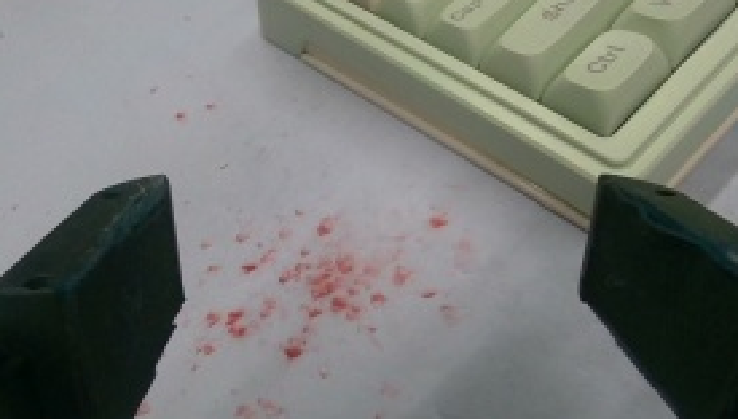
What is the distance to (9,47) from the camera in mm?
281

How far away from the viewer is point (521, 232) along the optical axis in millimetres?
146

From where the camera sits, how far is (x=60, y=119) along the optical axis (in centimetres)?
23.4

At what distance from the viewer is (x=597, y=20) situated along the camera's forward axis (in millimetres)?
140

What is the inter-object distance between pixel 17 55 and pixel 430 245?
234 mm

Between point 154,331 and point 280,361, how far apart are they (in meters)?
0.06

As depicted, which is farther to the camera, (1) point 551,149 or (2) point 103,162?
(2) point 103,162

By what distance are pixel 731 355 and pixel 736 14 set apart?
0.308 feet

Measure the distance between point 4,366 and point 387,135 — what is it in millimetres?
126

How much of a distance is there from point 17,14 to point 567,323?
0.30 metres

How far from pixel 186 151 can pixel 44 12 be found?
0.503 feet

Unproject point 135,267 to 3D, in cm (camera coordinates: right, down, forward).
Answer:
(-3.6, 0.9, 8.7)

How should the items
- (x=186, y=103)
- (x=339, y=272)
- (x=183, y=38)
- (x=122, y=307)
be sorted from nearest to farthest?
(x=122, y=307), (x=339, y=272), (x=186, y=103), (x=183, y=38)

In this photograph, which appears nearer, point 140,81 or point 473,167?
point 473,167

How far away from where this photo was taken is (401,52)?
6.24 inches

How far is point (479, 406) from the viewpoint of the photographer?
125 millimetres

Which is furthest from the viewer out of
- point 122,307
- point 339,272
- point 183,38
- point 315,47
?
point 183,38

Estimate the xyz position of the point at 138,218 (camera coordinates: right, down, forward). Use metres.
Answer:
(-0.036, 0.002, 0.090)

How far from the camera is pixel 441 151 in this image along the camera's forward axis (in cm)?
16.7

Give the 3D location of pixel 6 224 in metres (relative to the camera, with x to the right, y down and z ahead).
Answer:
(-0.132, 0.005, 0.208)

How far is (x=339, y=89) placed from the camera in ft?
0.64

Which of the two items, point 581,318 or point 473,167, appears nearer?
point 581,318

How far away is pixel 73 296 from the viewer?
0.07 meters
